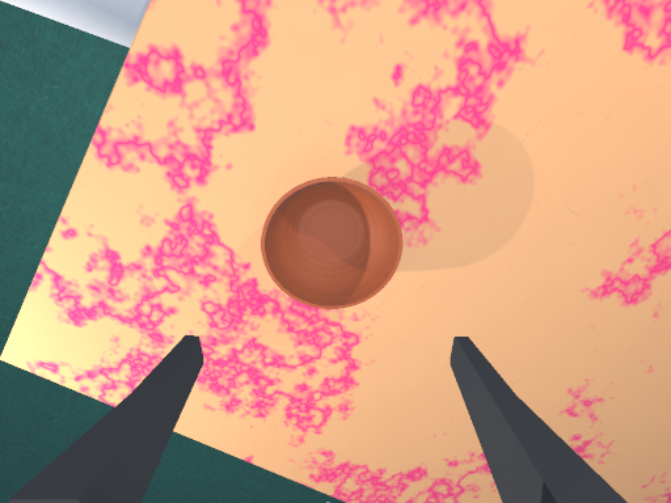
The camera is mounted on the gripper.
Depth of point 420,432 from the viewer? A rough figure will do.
About 0.40 m
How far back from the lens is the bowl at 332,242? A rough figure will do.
About 0.30 m
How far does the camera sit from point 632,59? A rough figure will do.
About 0.25 m
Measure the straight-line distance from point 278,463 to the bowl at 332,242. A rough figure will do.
About 0.31 m
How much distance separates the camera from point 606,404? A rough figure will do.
About 0.39 m
